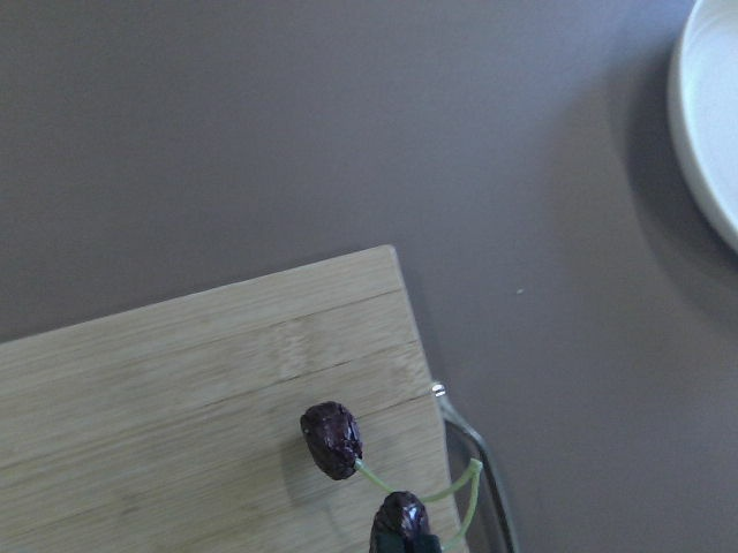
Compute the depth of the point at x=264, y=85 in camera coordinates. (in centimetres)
24.8 cm
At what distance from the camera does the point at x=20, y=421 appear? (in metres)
0.190 m
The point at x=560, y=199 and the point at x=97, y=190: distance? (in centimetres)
21.7 cm
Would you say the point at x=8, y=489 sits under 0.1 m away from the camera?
No
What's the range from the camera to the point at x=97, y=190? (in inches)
8.8 in
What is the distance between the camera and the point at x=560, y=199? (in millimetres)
274 mm
